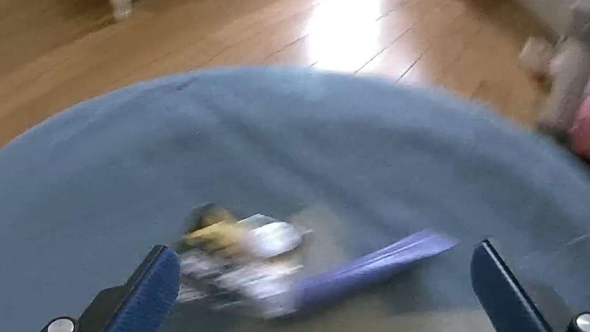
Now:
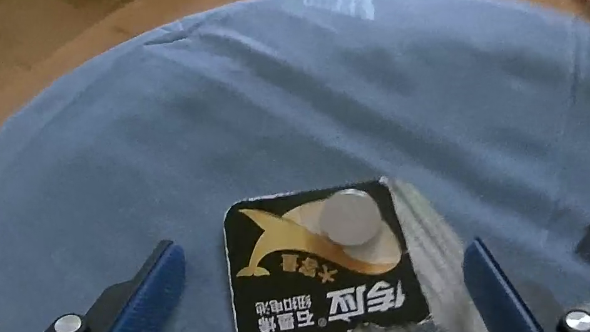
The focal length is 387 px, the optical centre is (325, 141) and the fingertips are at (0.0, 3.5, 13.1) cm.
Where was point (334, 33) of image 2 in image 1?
[287, 105]
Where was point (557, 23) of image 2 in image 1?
[464, 111]
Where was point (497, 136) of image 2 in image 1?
[393, 191]
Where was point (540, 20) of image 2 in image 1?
[448, 109]
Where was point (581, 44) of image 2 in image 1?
[481, 128]
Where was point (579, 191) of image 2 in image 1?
[456, 237]
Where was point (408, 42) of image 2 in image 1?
[342, 118]
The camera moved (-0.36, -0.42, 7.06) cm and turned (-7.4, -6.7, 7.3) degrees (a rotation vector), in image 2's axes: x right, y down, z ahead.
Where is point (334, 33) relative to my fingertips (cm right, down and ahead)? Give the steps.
Match in image 1: (287, 105)
Lens distortion: too large to triangulate
Depth by eye ≈ 17.6 cm
Right of the camera = (x − centre x) × depth ÷ focal length = (334 − 325) × 17.6 ÷ 387 = 0.4 cm
Down from the camera = (y − centre y) × depth ÷ focal length = (33 − 141) × 17.6 ÷ 387 = -4.9 cm
From the fingertips = (right, down, depth) − fingertips = (0.4, -4.9, 17.6) − (0.0, 3.5, 13.1) = (0.4, -8.4, 4.5) cm
If I closed now, would that point be between the fingertips? no
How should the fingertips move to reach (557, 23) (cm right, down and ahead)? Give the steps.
Match in image 1: (464, 111)
Lens distortion: too large to triangulate
Depth by eye ≈ 19.5 cm
Right of the camera ≈ 13.9 cm
Down from the camera ≈ -7.1 cm
From the fingertips = (right, down, depth) − fingertips = (13.9, -7.1, 19.5) − (0.0, 3.5, 13.1) = (13.9, -10.6, 6.4) cm
If I closed now, would that point be between the fingertips? no
